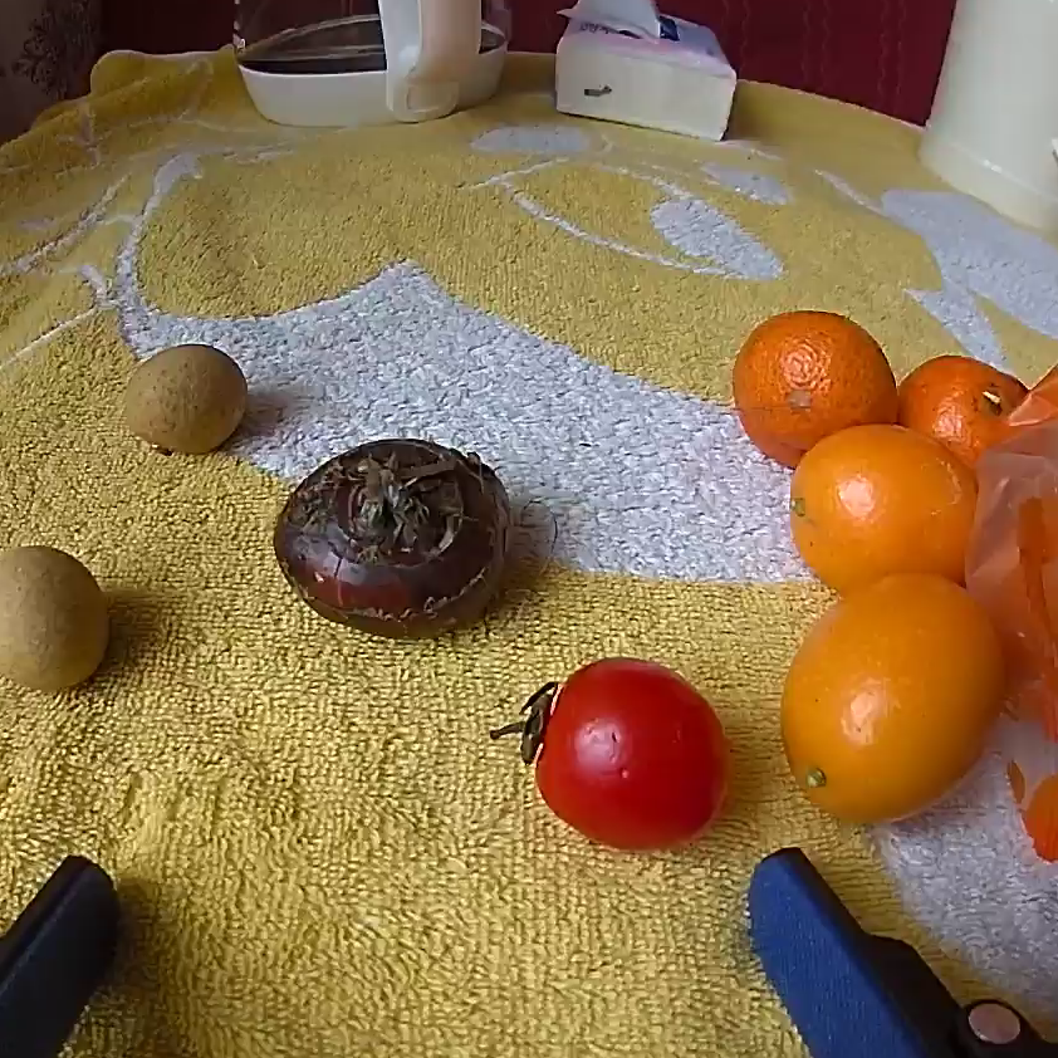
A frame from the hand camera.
If the arm reached for the image centre instead of the small tan fruit located at (37, 603), which way would it be off from the small tan fruit located at (37, 603), left or right? Return JSON. Answer: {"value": "right"}
Put a dot at the midpoint of the red tomato located at (630, 763) and the small tan fruit located at (37, 603): is the red tomato located at (630, 763) to the dot's right or left? Return JSON. Answer: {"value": "right"}
In pixel coordinates where y counts downward from the top row, which of the red tomato located at (630, 763) or the small tan fruit located at (37, 603) has the larger y value? Return JSON. Answer: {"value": "the red tomato"}
